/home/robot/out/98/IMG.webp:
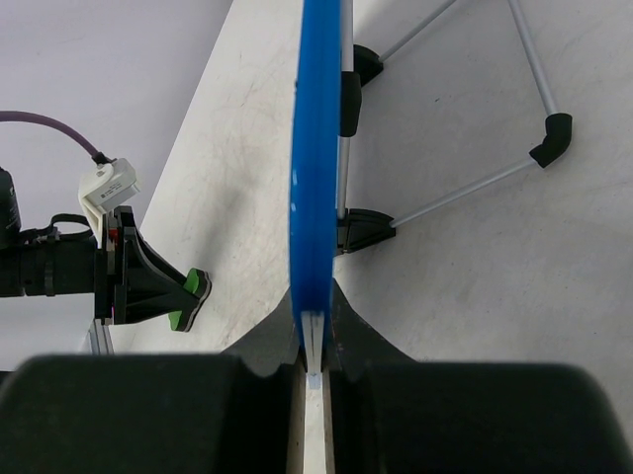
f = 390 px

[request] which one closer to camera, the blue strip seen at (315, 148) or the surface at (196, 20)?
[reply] the blue strip seen at (315, 148)
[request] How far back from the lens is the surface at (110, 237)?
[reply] 34.9cm
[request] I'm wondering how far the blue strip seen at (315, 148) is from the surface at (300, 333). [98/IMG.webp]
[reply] 4.1cm
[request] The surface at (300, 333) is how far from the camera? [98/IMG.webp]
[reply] 8.6cm
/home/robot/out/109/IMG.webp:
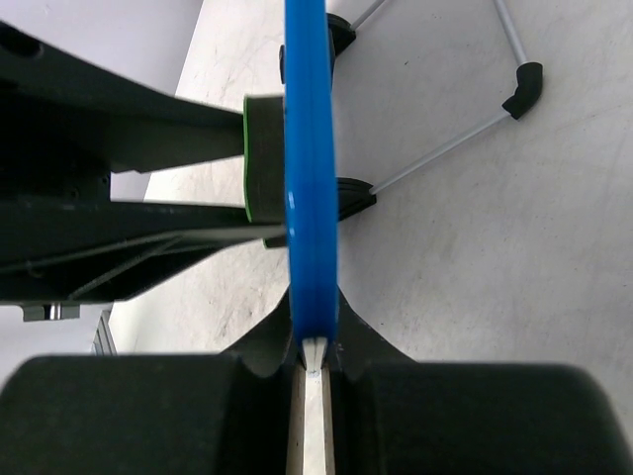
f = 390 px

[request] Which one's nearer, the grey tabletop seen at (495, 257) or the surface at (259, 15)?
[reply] the grey tabletop seen at (495, 257)
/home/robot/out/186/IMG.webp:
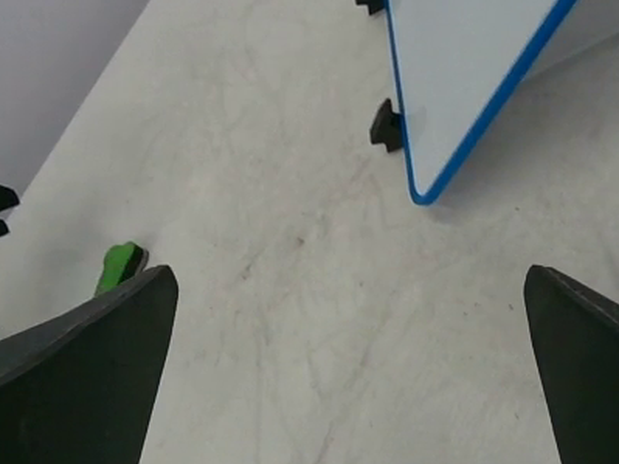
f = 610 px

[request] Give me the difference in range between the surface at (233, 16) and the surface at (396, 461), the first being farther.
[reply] 34.4cm
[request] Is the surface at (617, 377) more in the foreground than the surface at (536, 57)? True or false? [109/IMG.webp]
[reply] true
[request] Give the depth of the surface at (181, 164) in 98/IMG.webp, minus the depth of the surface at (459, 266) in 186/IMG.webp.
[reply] 33.5cm
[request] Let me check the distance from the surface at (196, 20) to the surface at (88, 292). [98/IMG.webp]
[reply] 60.8cm
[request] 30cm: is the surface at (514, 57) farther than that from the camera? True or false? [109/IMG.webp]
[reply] false
